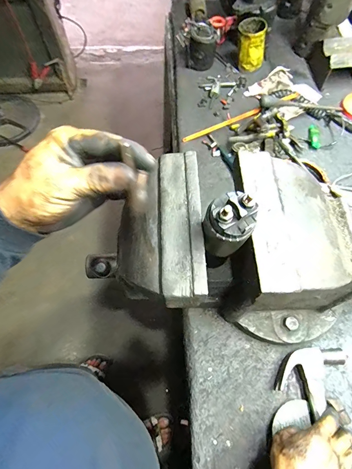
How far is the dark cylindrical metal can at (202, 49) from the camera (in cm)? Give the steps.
Endpoints: (204, 22), (200, 71)
Real span: about 14.3 cm
Apparent span = sqrt((204 - 200)^2 + (71 - 22)^2) = 49 px
Focal length: about 300 px
Depth = focal length * real span / apparent span = 300 * 14.3 / 49 = 87.6 cm
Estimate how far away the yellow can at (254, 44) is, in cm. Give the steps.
Endpoints: (252, 16), (252, 72)
Real span: about 15.8 cm
Apparent span = 72 - 16 = 56 px
Depth = focal length * real span / apparent span = 300 * 15.8 / 56 = 84.6 cm
